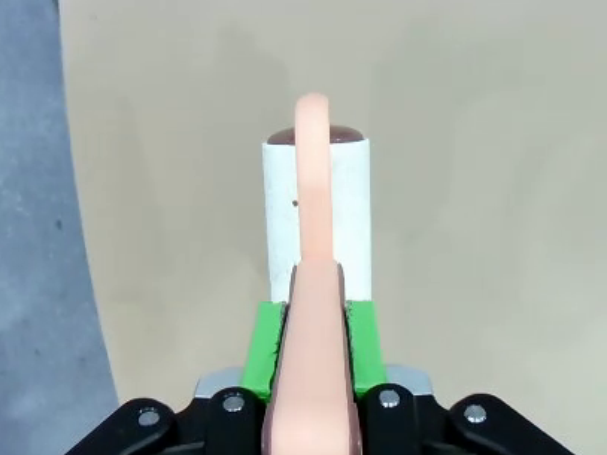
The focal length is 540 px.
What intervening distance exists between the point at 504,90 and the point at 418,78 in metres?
0.073

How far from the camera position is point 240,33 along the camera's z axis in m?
0.332

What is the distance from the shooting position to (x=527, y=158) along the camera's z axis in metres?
0.384

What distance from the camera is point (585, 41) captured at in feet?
1.292

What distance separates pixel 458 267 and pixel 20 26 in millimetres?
1171

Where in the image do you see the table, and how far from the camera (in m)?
[533, 109], 0.383 m

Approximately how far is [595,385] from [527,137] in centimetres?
22.5

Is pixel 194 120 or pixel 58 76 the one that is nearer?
pixel 194 120

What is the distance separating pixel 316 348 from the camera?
12.7 centimetres

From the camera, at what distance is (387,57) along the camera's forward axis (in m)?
0.355

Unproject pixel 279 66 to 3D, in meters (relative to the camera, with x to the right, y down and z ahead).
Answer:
(-0.016, -0.104, 0.339)

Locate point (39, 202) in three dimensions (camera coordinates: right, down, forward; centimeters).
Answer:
(-60.0, -5.0, 113.3)

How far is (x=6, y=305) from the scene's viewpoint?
1125 millimetres

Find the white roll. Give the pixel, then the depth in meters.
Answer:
(351, 212), 0.199 meters

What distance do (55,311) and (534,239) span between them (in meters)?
1.085

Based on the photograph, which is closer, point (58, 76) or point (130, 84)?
point (130, 84)

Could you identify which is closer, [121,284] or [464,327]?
[121,284]

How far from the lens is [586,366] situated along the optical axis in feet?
1.339

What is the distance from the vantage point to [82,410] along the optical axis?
1177mm
